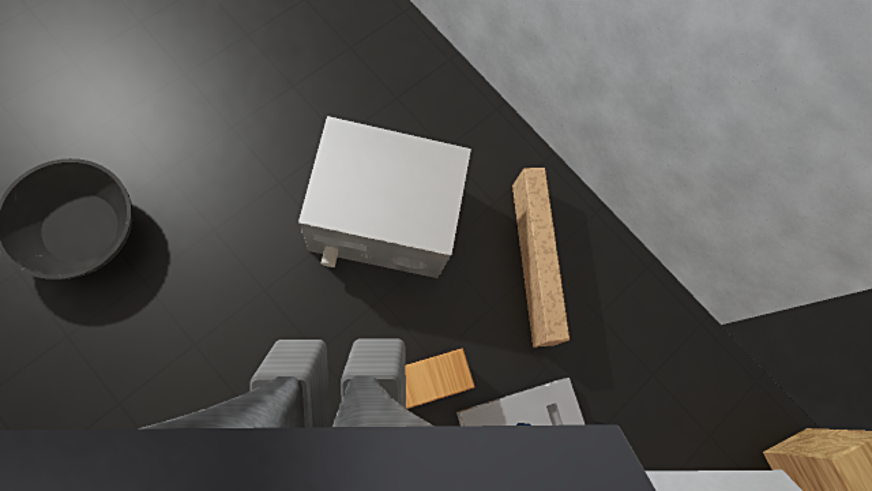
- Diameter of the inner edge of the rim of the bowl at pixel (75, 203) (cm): 7.9
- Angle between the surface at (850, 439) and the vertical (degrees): 1
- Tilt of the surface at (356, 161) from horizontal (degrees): 0
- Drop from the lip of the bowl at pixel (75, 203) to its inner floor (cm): 2.4
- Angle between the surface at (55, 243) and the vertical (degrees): 90
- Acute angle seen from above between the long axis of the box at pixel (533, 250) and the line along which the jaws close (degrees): 86
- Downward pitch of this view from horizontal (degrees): 73
